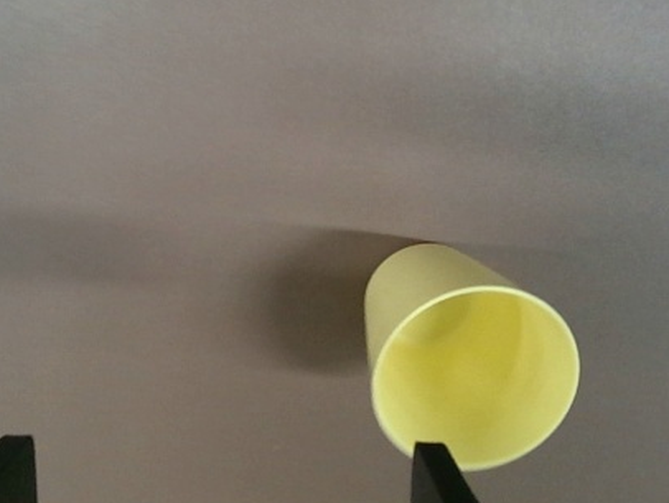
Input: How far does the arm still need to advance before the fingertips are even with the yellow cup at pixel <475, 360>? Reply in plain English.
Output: The fingertips would come level with the yellow cup at pixel <475, 360> after a forward move of 12.3 centimetres.
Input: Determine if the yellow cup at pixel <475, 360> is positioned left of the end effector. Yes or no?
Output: no
